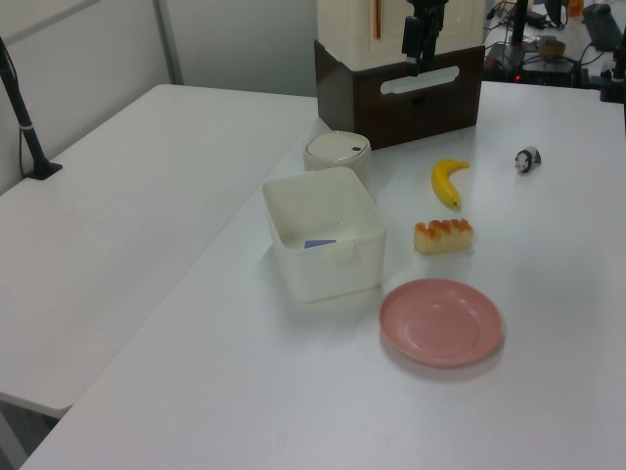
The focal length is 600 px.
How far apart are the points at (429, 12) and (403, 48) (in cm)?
7.9
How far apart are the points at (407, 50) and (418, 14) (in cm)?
6.1
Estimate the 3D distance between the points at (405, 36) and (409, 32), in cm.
0.9
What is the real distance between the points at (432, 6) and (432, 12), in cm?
4.2
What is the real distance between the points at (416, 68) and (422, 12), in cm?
9.2
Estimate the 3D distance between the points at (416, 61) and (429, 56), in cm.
9.6
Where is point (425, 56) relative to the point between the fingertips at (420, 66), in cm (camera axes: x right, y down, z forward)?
1.7, -2.7, 3.1
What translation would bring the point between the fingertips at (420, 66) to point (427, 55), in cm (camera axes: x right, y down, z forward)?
2.0, -2.8, 2.8
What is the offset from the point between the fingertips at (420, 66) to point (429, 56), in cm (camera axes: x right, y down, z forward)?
2.3, -2.6, 2.7
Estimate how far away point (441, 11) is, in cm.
107.0
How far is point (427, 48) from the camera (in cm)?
110.4
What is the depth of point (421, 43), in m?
1.011
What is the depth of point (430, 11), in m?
1.014
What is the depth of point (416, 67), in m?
1.035
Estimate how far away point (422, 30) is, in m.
1.014
